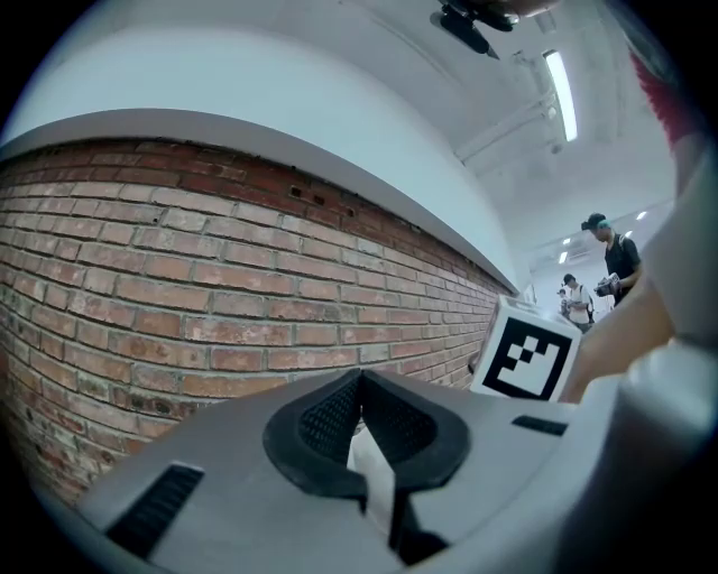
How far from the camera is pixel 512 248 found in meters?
2.33

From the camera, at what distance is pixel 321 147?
0.38m

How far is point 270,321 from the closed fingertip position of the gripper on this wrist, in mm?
329

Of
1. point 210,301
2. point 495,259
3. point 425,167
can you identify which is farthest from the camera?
point 495,259

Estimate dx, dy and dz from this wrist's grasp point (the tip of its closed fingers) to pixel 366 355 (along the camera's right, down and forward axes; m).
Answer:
(0.013, 0.154, 0.375)

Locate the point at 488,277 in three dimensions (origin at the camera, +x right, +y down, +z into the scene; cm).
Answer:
(128.6, -9.4, 145.0)

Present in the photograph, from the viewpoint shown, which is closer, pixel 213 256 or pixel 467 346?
pixel 213 256

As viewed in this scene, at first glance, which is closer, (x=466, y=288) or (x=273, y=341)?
(x=273, y=341)

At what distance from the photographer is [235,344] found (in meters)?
0.31

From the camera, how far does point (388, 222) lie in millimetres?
684

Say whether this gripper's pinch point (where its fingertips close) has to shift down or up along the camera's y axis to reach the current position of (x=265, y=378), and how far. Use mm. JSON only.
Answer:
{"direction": "down", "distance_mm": 151}

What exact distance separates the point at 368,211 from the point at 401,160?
283 millimetres

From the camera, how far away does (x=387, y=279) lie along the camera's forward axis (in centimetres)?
60.6

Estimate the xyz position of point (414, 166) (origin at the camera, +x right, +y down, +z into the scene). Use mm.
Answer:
(261, -570, 682)

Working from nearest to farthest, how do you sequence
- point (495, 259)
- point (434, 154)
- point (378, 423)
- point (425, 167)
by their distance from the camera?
point (378, 423)
point (425, 167)
point (434, 154)
point (495, 259)

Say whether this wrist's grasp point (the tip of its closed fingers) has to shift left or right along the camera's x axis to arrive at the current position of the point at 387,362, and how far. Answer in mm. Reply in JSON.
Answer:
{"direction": "right", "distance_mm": 85}

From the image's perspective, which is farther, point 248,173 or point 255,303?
point 248,173

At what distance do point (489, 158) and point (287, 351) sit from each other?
3.08 m

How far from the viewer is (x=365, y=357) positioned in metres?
0.48

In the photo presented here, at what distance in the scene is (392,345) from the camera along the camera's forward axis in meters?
0.55

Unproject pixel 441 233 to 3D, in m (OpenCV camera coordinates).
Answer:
(0.414, -0.269, 0.787)

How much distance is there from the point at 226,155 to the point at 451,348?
3.954 ft

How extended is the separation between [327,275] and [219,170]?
1.451 ft

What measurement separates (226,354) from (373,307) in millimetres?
417

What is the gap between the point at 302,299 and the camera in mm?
415

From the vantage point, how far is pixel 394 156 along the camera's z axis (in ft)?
1.96

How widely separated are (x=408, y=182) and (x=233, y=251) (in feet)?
2.13
